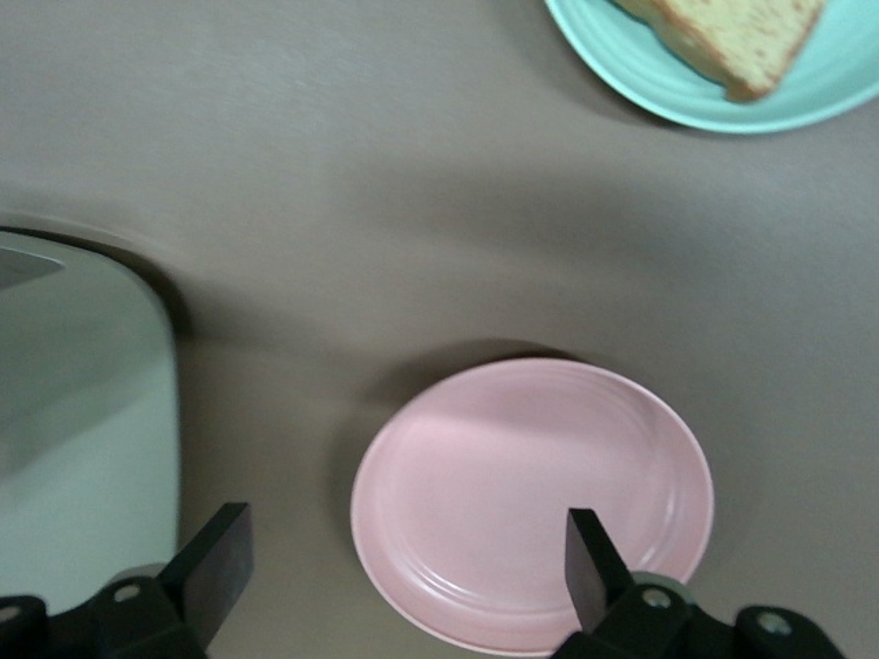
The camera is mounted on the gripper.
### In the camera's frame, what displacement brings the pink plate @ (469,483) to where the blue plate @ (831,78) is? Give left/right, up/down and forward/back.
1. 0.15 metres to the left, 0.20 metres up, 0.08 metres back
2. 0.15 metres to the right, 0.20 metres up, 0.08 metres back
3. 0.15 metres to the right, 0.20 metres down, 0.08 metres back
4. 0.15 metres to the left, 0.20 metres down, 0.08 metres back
2.

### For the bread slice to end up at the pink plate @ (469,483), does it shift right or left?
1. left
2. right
1.

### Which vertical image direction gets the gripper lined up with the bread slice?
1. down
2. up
2.

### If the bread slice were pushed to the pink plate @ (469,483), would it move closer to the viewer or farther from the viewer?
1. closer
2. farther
2.

